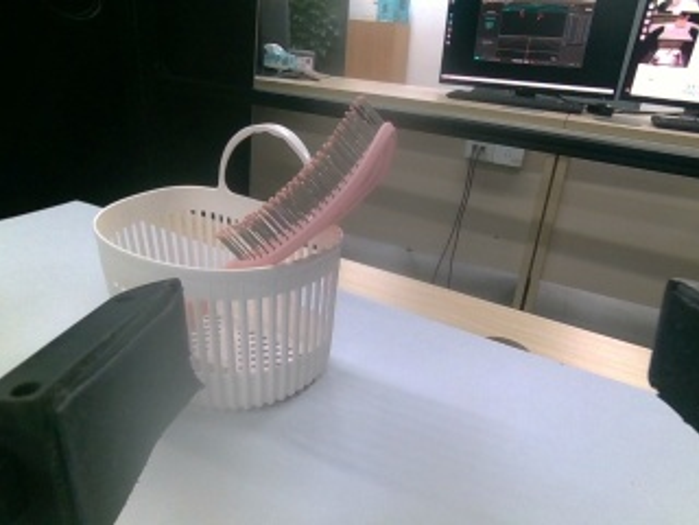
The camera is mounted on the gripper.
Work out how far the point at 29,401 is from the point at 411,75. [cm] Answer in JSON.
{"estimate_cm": 447.0}
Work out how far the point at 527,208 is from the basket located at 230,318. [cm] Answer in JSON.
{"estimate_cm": 129.1}
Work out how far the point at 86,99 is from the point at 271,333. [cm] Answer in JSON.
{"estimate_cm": 149.6}
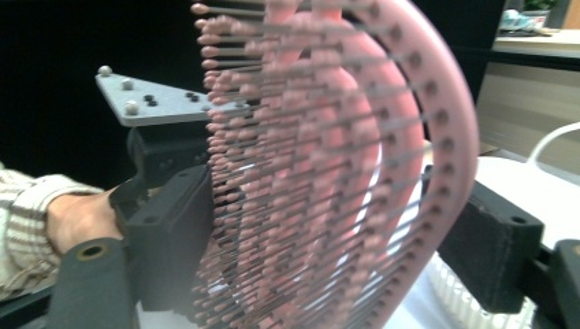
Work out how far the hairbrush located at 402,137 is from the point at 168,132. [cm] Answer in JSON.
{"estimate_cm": 12.7}
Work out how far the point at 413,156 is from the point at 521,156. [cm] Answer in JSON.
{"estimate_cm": 167.3}
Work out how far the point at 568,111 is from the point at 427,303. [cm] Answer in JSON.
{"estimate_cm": 139.4}
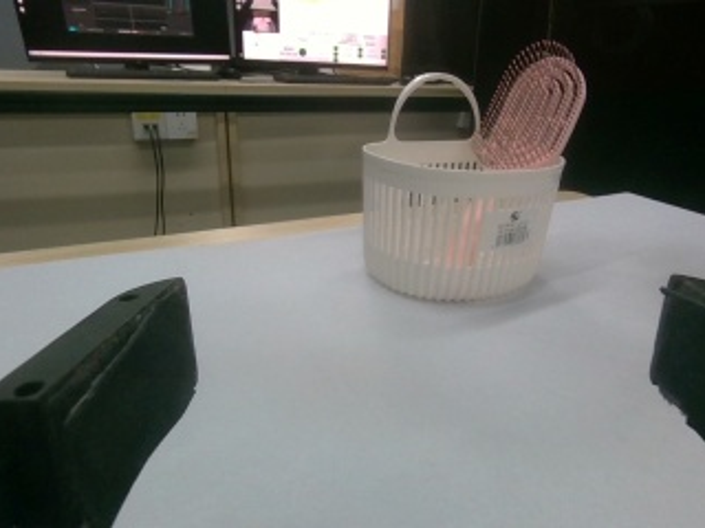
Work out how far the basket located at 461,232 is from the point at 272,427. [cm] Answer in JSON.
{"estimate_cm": 17.7}
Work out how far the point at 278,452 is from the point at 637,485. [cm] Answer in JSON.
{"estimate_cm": 15.9}
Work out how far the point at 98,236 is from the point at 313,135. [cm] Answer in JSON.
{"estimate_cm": 71.7}
